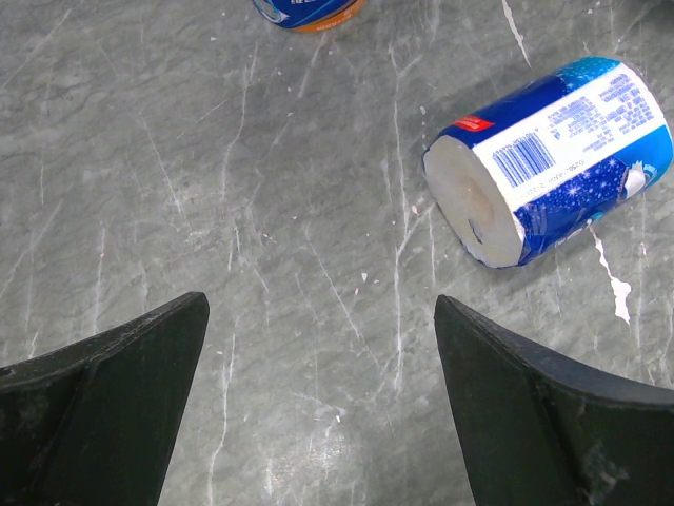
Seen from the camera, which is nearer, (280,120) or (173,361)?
(173,361)

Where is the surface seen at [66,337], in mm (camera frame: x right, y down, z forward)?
(-206, 63, 313)

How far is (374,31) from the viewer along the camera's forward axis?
0.341m

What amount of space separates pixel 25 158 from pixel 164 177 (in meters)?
0.109

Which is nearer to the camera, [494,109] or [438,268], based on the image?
[494,109]

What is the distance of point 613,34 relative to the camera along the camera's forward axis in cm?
35.1

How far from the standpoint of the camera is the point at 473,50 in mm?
344

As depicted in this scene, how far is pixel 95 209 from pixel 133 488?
10.97 inches

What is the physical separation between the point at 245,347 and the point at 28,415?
260mm

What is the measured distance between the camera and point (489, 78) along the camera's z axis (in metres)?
0.343

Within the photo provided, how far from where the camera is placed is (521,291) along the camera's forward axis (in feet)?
1.091

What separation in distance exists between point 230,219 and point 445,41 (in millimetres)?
233

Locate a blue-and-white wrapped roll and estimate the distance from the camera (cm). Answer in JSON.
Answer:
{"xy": [549, 159], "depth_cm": 23.1}

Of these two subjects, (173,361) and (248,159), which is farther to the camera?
(248,159)

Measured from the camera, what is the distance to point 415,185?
0.334m

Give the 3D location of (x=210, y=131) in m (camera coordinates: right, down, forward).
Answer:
(-0.101, -0.100, 0.329)

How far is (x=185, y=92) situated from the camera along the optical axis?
0.330 meters

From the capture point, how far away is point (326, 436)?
31.8 centimetres
